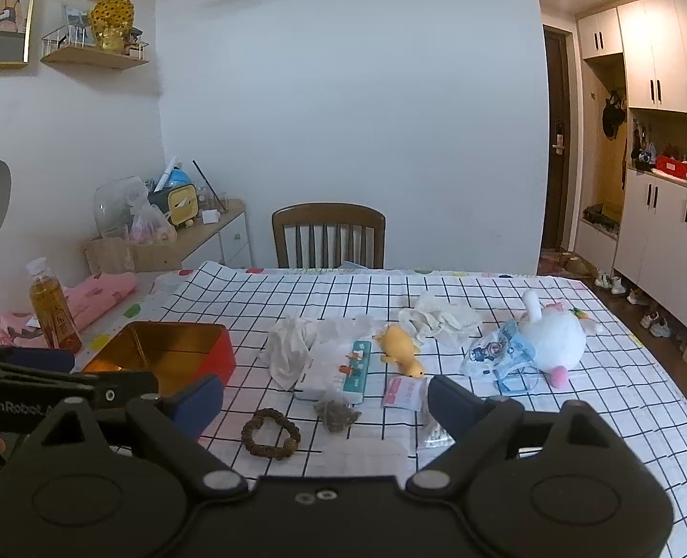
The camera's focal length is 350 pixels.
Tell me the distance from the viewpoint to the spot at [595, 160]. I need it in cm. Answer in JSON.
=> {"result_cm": 248.2}
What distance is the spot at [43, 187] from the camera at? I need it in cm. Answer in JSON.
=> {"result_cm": 68.5}
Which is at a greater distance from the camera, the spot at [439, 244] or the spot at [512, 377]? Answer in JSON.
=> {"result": "spot at [439, 244]"}
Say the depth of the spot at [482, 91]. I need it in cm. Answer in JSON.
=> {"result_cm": 118.3}
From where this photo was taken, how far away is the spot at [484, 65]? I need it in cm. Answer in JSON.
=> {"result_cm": 113.8}
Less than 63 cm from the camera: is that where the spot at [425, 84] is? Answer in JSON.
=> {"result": false}
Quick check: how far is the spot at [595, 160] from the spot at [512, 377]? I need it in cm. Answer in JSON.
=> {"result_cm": 315.4}
